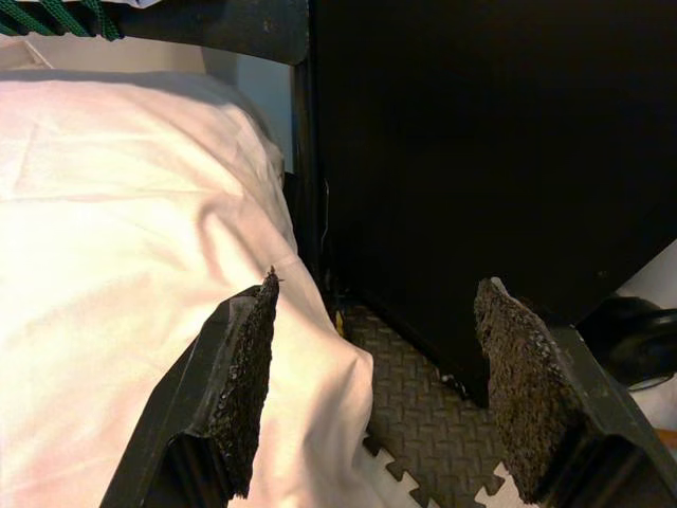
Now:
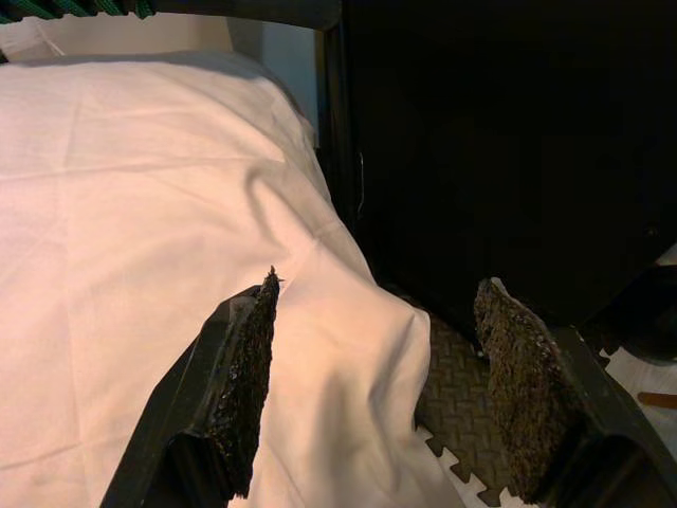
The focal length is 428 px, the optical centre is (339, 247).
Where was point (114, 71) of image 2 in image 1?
[78, 92]
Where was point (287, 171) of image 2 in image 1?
[244, 206]
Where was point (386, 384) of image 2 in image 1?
[324, 428]
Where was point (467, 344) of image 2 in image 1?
[432, 368]
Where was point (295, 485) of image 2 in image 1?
out of view
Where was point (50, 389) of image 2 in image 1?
out of view
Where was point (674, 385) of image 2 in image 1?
hidden
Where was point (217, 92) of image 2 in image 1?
[182, 119]
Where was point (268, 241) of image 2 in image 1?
[216, 279]
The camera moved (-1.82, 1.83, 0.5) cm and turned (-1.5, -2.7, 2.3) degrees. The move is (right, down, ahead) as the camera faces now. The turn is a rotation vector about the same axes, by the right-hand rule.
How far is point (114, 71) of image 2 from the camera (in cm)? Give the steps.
Same point in image 1: (78, 92)
Lens distortion: small
With the camera's turn undone = (78, 92) rotated by (1.5, 2.7, -2.3) degrees = (97, 94)
Shift in y = 94 - 71 = 23 px
Pixels from centre = 94 - 247 = -153 px
Depth = (focal length * move down - pixels from centre * move ahead) / shift = (428 * 1.83 - (-153) * 0.5) / 23 = (783.24 - (-76.5)) / 23 = 859.74 / 23 = 37.4 cm
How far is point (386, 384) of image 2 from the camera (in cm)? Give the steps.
Same point in image 1: (324, 428)
Lens distortion: small
With the camera's turn undone = (324, 428) rotated by (1.5, 2.7, -2.3) degrees = (351, 415)
Shift in x = 351 - 386 = -35 px
Pixels from centre = 351 - 339 = 12 px
Depth = (focal length * move right - pixels from centre * move ahead) / shift = (428 * (-1.82) - 12 * 0.5) / (-35) = (-778.96 - 6) / (-35) = -784.96 / (-35) = 22.4 cm
